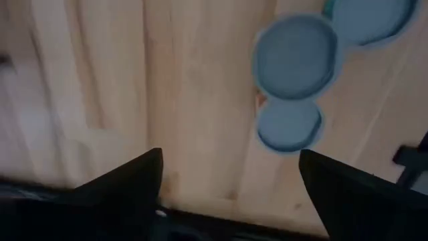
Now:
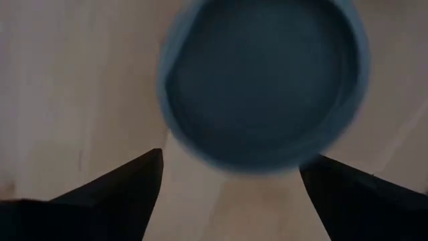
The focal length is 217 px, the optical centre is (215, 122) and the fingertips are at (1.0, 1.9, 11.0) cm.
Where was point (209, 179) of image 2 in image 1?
[271, 162]
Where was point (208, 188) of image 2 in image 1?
[273, 167]
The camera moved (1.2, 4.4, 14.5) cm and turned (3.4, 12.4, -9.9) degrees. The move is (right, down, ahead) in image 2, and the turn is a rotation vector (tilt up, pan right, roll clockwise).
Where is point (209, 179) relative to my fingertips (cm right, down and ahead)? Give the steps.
Same point in image 1: (271, 162)
Lens distortion: small, but there's too little parallax to triangulate reliably
Depth ≈ 15.8 cm
Right of the camera = (x − centre x) × depth / focal length = (209 − 215) × 15.8 / 217 = -0.4 cm
Down from the camera = (y − centre y) × depth / focal length = (179 − 122) × 15.8 / 217 = 4.2 cm
From the fingertips = (right, down, depth) − fingertips = (-0.4, 4.2, 15.8) − (1.0, 1.9, 11.0) = (-1.4, 2.3, 4.8) cm
Is that point where the fingertips would close? no
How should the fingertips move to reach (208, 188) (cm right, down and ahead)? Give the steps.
Same point in image 1: (273, 167)
Lens distortion: small, but there's too little parallax to triangulate reliably
Depth ≈ 16.1 cm
Right of the camera = (x − centre x) × depth / focal length = (208 − 215) × 16.1 / 217 = -0.5 cm
Down from the camera = (y − centre y) × depth / focal length = (188 − 122) × 16.1 / 217 = 4.9 cm
From the fingertips = (right, down, depth) − fingertips = (-0.5, 4.9, 16.1) − (1.0, 1.9, 11.0) = (-1.5, 3.0, 5.1) cm
Is that point where the fingertips would close? no
